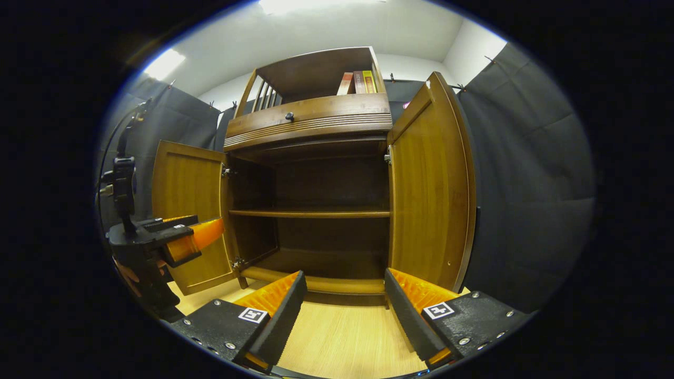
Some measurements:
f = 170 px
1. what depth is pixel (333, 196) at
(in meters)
0.82 meters.
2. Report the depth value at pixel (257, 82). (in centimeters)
Close to 112 centimeters.
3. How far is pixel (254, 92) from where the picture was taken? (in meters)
I'd say 1.12 meters.
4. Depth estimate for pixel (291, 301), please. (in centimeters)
The camera is 10 centimeters from pixel (291, 301).
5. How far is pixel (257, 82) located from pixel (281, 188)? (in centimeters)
I'd say 127 centimeters.
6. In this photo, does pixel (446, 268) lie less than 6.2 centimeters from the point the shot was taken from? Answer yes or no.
No
